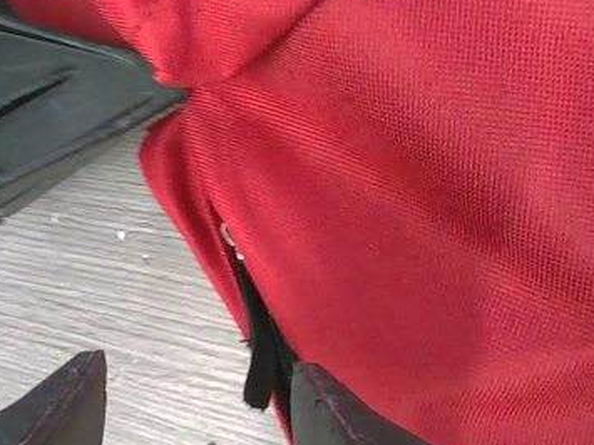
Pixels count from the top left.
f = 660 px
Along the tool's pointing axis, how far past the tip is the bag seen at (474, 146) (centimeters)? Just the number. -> 4.1
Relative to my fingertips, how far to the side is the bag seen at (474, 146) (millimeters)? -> right by 64
